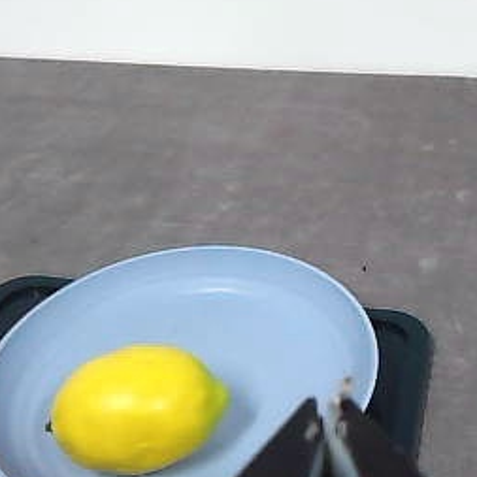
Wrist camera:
If this photo were flipped vertically, which side would the lemon be on, left or right?
a) right
b) left
b
Was the camera aimed too far right to have the lemon centred?
a) yes
b) no
a
